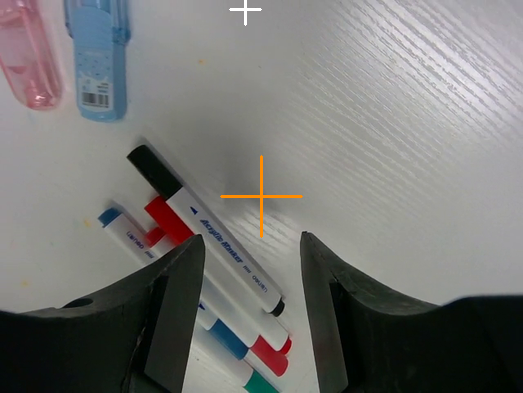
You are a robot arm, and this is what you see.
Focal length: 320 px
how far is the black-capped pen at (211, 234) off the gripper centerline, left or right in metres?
left: 0.023
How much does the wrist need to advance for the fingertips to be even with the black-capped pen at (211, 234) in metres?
0.021
